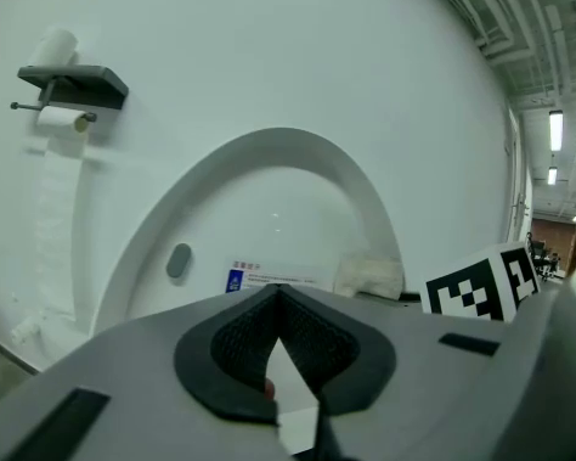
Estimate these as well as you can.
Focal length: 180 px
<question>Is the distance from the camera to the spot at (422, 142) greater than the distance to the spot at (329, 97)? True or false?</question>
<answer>true</answer>
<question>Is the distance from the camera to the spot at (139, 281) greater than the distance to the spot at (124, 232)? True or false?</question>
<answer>false</answer>
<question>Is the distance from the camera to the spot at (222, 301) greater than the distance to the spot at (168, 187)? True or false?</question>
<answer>false</answer>
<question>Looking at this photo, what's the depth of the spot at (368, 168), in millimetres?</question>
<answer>429</answer>
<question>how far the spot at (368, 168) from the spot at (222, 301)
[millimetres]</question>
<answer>456</answer>
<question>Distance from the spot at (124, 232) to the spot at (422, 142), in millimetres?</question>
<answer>845</answer>
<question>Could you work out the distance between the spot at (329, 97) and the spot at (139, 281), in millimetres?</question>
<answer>490</answer>
